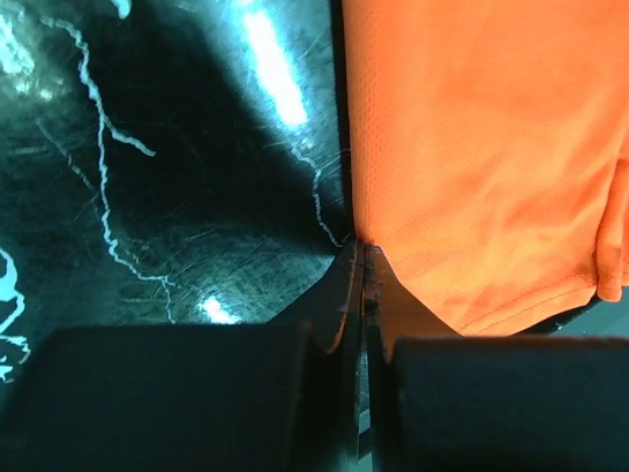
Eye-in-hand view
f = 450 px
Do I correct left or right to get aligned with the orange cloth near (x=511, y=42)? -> right
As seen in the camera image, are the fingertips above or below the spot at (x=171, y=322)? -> above
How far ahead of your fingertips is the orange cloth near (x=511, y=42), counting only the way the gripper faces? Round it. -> about 0.04 metres
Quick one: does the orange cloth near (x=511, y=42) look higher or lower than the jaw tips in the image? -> higher
